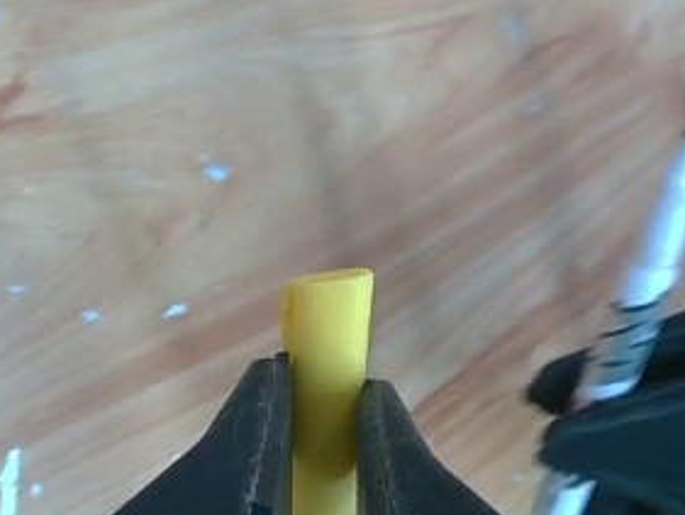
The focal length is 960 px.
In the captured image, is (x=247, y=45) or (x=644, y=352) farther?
(x=247, y=45)

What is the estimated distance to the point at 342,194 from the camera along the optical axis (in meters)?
0.31

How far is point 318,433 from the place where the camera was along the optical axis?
0.14 metres

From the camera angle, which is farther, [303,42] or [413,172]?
[413,172]

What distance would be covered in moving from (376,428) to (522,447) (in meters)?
0.26

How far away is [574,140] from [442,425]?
0.470ft

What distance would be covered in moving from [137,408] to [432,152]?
5.77 inches

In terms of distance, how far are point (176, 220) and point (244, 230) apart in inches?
0.93

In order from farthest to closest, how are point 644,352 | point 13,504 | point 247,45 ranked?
point 247,45 → point 13,504 → point 644,352

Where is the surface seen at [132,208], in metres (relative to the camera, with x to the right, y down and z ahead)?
(-0.057, -0.013, 0.260)

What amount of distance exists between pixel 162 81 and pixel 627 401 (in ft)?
0.50

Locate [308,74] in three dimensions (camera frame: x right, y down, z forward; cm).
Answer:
(-1.1, -5.8, 30.6)

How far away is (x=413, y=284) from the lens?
333 millimetres

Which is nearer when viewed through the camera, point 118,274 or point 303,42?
point 118,274

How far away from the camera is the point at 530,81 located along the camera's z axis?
387mm

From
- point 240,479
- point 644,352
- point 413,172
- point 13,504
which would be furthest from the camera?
point 413,172

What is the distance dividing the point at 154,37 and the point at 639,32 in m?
0.27

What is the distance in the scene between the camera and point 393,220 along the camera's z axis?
1.077ft

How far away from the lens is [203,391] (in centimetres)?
27.1

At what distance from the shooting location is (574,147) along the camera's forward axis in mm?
406

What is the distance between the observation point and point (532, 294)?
1.240ft

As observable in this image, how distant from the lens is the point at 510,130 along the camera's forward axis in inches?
14.83

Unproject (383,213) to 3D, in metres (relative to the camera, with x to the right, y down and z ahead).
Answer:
(0.014, -0.015, 0.325)
